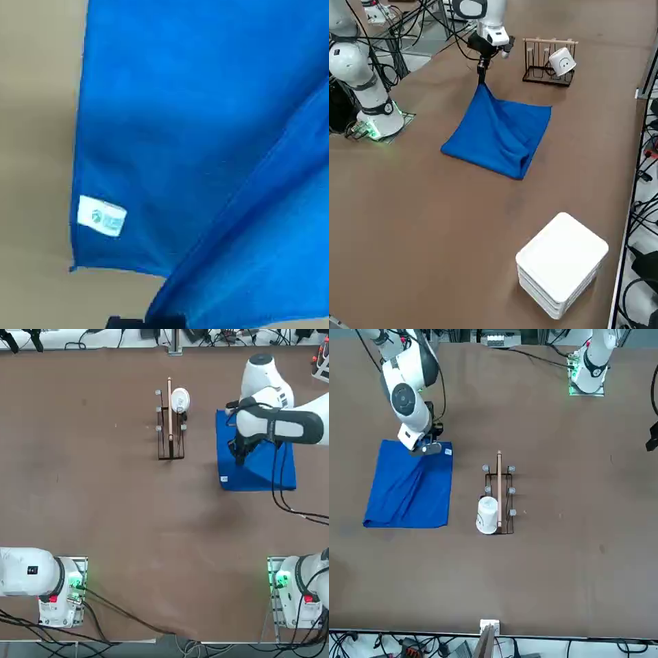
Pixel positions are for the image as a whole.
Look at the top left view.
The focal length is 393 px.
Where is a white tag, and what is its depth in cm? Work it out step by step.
Pixel: (100, 217)
Edges: (78, 209), (123, 224)
Size in pixels = √((123 - 78)² + (224 - 209)²) = 47 px
Physical size ≈ 3.3 cm
Distance from the camera = focal length × physical size / size in pixels = 393 × 3.3 / 47 = 27.6 cm
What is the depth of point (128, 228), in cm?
28.6
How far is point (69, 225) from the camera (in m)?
0.288
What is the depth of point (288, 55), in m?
0.240
